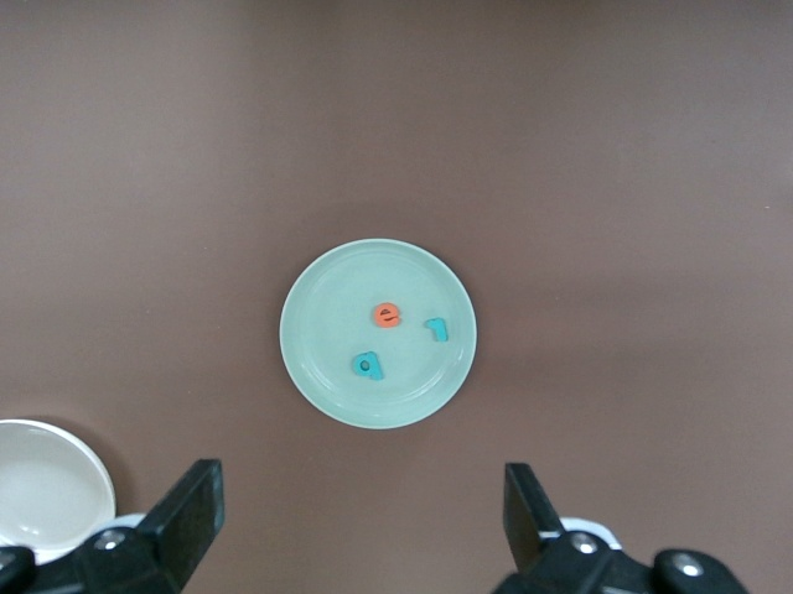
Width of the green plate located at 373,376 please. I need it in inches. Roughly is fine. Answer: 8 inches
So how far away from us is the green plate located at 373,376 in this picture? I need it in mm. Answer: 516 millimeters
